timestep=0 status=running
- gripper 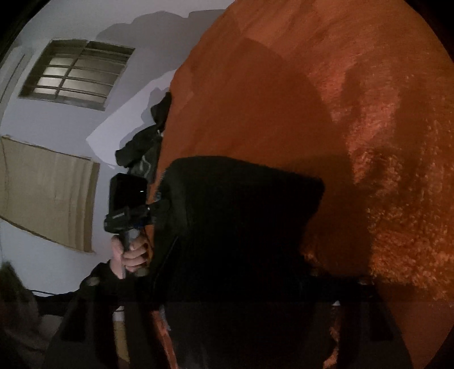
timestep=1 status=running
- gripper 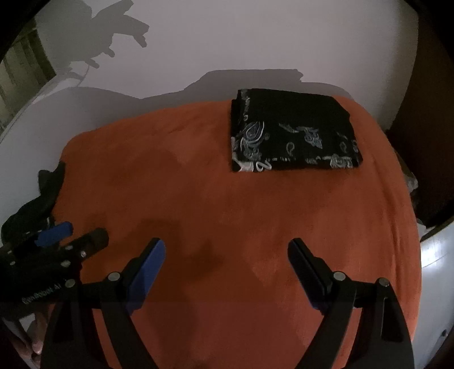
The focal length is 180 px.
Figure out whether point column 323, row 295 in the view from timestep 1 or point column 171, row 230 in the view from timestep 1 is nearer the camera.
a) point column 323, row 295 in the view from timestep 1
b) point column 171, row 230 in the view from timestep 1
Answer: a) point column 323, row 295 in the view from timestep 1
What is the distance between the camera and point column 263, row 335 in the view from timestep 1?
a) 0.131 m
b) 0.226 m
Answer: b) 0.226 m
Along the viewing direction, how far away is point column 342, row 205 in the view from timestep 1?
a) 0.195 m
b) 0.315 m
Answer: b) 0.315 m
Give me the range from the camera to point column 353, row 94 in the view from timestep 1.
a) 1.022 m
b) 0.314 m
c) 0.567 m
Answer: c) 0.567 m
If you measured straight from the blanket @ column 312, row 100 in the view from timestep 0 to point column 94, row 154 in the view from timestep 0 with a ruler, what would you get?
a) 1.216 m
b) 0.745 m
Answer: a) 1.216 m
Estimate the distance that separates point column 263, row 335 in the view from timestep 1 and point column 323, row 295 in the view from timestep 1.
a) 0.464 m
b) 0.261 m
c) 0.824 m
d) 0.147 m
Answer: b) 0.261 m
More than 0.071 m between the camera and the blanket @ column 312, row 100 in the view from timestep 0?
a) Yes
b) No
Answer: a) Yes
